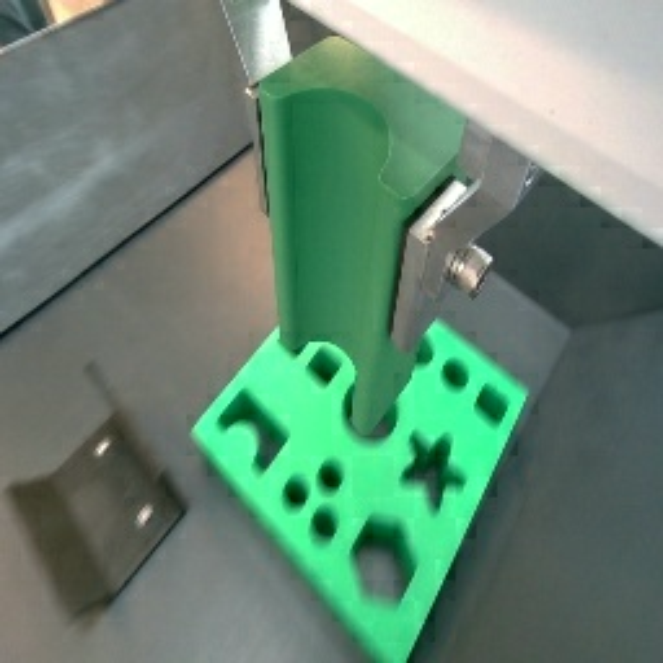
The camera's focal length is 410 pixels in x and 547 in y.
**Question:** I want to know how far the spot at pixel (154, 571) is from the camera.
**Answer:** 36.5 centimeters

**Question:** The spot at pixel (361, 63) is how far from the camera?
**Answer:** 13.4 centimeters

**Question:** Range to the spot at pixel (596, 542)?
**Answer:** 29.8 centimeters

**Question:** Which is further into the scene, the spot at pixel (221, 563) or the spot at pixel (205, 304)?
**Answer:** The spot at pixel (205, 304)

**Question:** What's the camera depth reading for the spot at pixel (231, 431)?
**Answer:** 37.3 centimeters

